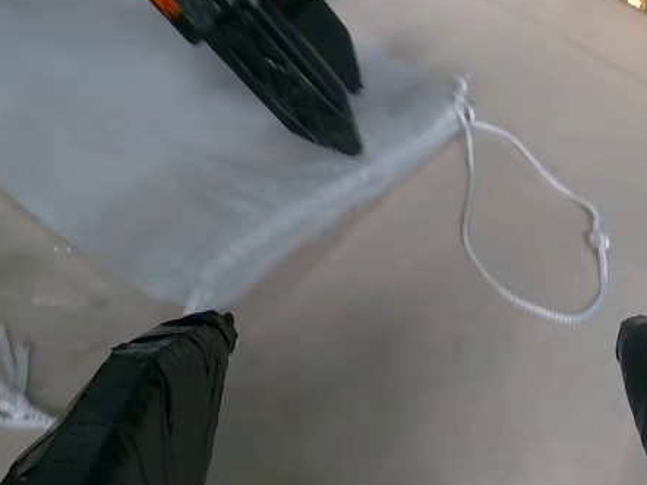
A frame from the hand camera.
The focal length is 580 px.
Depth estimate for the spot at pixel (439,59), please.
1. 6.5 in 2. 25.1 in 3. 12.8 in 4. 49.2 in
3. 12.8 in
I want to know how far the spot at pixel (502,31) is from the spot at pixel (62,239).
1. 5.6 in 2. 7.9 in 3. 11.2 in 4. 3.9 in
3. 11.2 in
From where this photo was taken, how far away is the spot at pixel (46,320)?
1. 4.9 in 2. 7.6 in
2. 7.6 in
